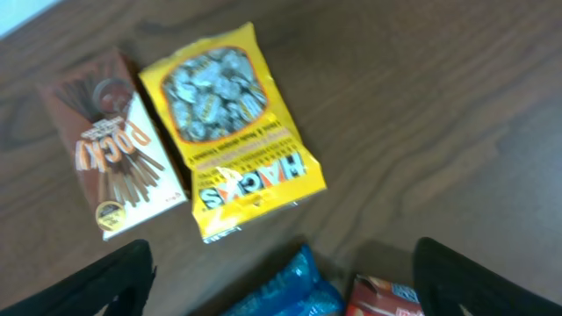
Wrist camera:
Along the approach direction, how far must the gripper still advance to reach the yellow candy bag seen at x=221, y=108? (in centimeters) Round it. Format: JSON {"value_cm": 16}
Where's the yellow candy bag relative to the claw, left or right? Format: JSON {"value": "left"}
Please tell me how far I should go up or down in the tool frame to center on the yellow candy bag. (in centimeters) Round it. Format: JSON Count up as positive. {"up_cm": 1}
